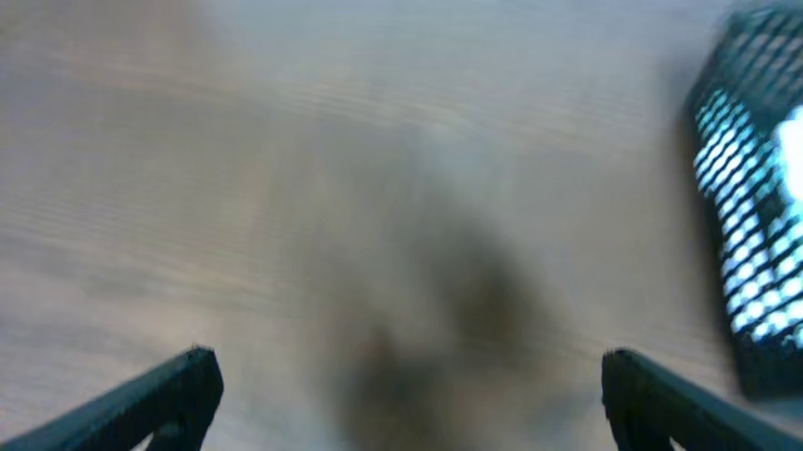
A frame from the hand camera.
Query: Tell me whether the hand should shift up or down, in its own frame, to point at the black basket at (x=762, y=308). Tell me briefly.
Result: The gripper should go down.
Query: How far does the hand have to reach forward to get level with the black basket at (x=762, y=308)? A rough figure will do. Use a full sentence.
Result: Along where the gripper points, the separation between its tips and the black basket is 5 inches.
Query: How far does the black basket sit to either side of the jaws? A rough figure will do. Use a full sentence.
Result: Relative to the jaws, the side-to-side position of the black basket is 8 inches right.
